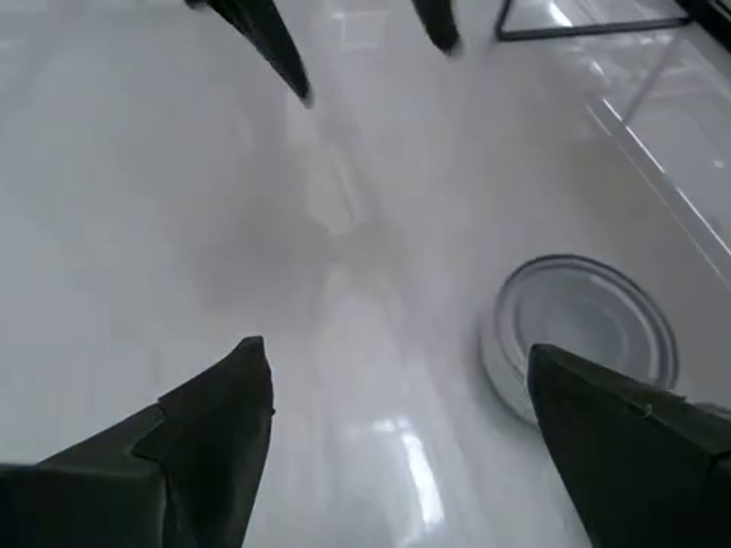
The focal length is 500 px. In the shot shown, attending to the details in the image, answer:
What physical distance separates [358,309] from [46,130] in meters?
0.233

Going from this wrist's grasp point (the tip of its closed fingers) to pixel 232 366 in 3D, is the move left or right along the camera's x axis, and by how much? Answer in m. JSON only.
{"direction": "left", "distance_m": 0.034}

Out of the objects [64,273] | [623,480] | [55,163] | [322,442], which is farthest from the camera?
[55,163]

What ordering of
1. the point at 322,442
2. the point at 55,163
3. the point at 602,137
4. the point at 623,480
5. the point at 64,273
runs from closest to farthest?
the point at 623,480 → the point at 322,442 → the point at 64,273 → the point at 55,163 → the point at 602,137

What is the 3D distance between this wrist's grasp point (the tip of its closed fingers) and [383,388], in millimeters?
134

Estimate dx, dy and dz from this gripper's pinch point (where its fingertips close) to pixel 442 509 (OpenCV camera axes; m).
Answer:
(0.024, 0.083, 0.102)

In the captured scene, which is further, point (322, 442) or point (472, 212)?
point (472, 212)

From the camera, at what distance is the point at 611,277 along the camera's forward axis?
24.7 cm

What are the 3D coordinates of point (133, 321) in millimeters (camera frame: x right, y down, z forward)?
(-117, 24, 244)

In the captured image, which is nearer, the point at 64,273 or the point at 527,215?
the point at 64,273

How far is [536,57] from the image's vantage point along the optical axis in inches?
15.97

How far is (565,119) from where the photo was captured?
36.6 cm

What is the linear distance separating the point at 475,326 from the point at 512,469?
2.87 inches

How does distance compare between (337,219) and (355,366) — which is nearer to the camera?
(355,366)

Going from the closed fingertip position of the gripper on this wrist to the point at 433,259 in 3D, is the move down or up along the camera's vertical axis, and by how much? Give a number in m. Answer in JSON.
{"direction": "up", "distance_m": 0.027}

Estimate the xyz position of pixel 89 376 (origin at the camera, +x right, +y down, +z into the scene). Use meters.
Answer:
(-0.130, 0.048, 0.226)

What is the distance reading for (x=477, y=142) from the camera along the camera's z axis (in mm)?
341

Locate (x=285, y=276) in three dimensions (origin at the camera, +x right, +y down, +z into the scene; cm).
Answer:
(-4.4, 0.1, 26.7)

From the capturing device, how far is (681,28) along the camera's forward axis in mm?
456

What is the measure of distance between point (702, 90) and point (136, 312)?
0.460 meters

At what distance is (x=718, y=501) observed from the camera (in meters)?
0.056

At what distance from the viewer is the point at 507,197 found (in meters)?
0.316

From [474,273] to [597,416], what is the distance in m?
0.205

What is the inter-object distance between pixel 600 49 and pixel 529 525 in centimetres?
39.3

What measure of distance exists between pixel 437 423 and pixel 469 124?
0.219m

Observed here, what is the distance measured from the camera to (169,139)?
1.028 ft

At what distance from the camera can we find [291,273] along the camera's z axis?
0.881 feet
